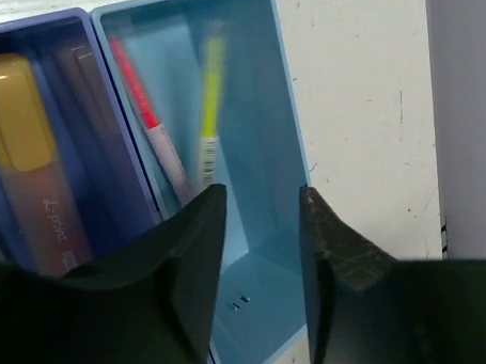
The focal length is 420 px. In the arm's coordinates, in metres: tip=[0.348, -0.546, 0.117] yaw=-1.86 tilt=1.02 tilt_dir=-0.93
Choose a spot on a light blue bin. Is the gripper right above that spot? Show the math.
Light blue bin: pixel (161, 29)
Where the gripper would land: (143, 164)
Error right in the picture ≈ 0.011 m
Error up in the picture ≈ 0.068 m
Picture right, in the arm's axes = (cos(yaw), sin(yaw)) = (cos(-1.86), sin(-1.86)) = (-0.285, -0.958)
Picture up, in the arm's axes = (-sin(yaw), cos(yaw)) = (0.958, -0.285)
Move = error right × picture right + error up × picture up = 0.011 × (-0.285, -0.958) + 0.068 × (0.958, -0.285) = (0.062, -0.030) m
New position = tip + move = (0.348, -0.546) + (0.062, -0.030) = (0.410, -0.576) m
Distance to move = √(0.062² + (-0.030)²) = 0.069 m
Lined up (within 0.02 m)? 0.069 ≥ 0.02, so no
